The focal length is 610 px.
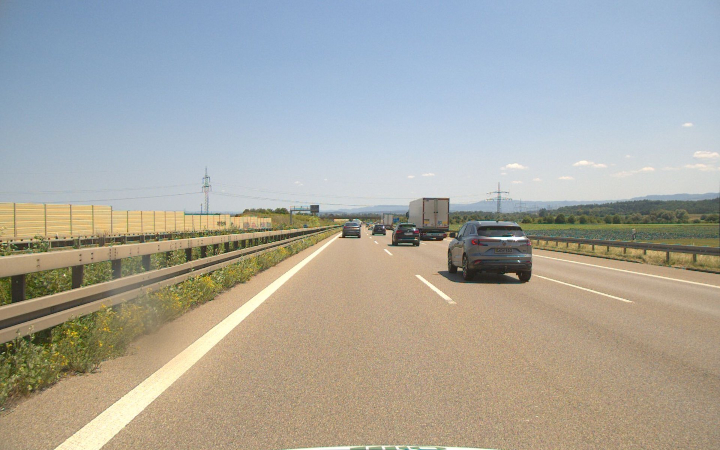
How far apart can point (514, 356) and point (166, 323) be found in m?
4.95

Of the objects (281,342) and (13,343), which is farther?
(281,342)

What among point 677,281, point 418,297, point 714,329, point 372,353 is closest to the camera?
point 372,353

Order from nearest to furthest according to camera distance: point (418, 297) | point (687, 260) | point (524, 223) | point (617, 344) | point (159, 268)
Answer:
point (617, 344), point (159, 268), point (418, 297), point (524, 223), point (687, 260)

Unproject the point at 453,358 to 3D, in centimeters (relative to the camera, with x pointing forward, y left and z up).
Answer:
(699, -101, -151)

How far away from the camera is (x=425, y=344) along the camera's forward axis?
25.7ft

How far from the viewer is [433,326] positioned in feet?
29.9

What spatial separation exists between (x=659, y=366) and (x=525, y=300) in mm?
5687

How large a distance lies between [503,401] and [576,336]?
361 cm

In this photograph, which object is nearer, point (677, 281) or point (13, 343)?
point (13, 343)

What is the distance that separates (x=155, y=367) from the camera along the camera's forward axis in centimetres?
641

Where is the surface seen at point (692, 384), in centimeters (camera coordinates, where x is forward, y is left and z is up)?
(600, -324, -154)

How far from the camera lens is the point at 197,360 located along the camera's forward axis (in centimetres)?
682

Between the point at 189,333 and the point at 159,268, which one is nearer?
the point at 189,333

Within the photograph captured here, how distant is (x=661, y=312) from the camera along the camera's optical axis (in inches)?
428

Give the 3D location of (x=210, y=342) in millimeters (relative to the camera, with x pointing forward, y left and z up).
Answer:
(7816, 2004, -1490)

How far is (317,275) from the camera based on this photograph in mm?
17683

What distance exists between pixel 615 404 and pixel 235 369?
12.1 ft

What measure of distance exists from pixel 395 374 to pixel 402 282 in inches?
384

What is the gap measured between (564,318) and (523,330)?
1616 mm

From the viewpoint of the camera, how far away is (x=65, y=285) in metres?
7.94

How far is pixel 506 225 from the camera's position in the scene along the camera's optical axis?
1506 cm

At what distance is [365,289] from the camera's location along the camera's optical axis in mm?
14170
